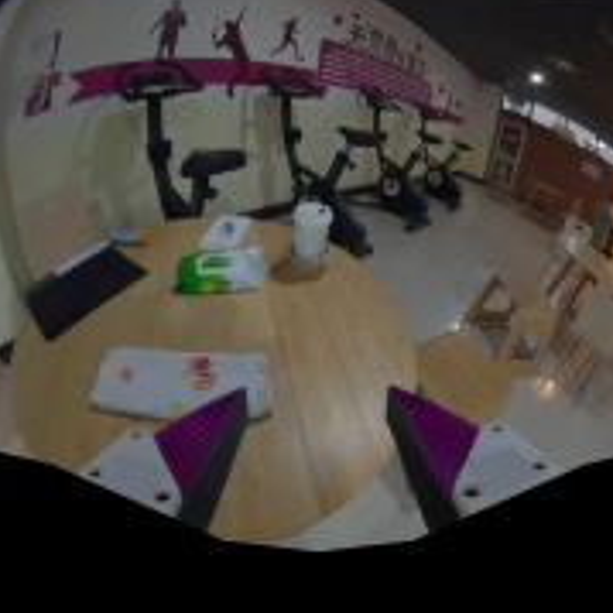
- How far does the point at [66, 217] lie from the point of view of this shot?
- About 41.8 inches
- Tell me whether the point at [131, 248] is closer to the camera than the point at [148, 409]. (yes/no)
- No
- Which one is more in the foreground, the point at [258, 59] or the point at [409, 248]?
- The point at [258, 59]
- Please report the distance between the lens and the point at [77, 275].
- About 23.4 inches
